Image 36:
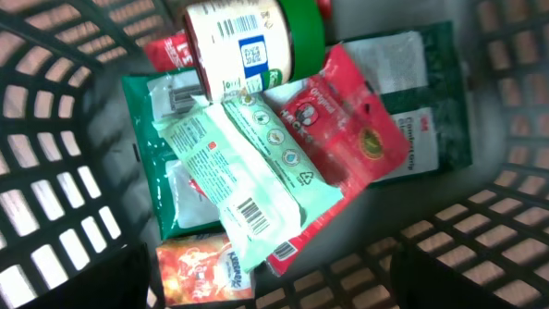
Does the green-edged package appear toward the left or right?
left

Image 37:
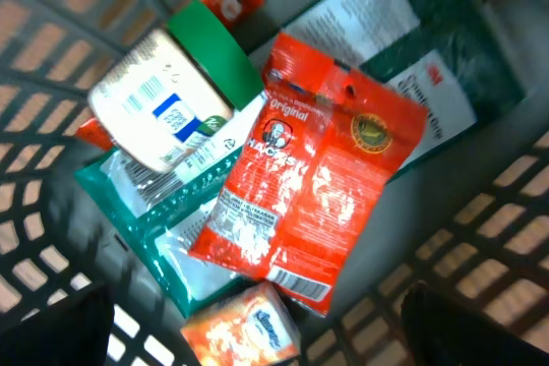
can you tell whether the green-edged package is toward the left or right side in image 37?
left

